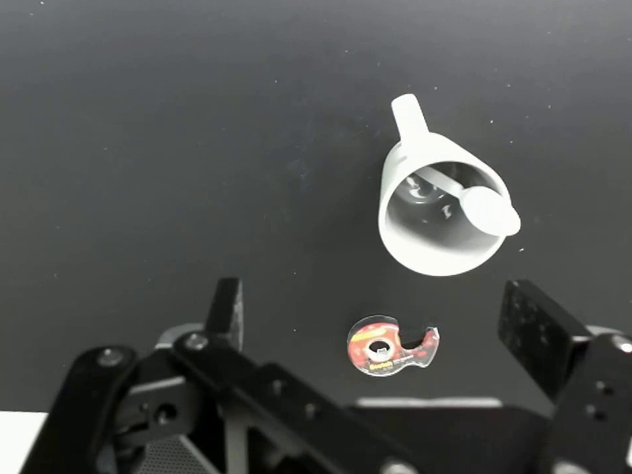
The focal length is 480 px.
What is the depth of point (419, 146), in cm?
33.2
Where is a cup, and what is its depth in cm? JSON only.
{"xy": [423, 258], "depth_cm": 35.3}
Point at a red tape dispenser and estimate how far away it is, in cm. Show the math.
Position in the image: (377, 365)
Edge pixels: (348, 338), (432, 358)
Apparent span = √((432 - 348)² + (358 - 338)²) = 86 px
Physical span ≈ 9.0 cm
Distance = focal length · physical span / apparent span = 480 · 9.0 / 86 = 50.2 cm
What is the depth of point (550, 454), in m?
0.073
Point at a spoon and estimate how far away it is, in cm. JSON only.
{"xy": [484, 210], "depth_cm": 32.9}
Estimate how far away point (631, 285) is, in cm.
46.0
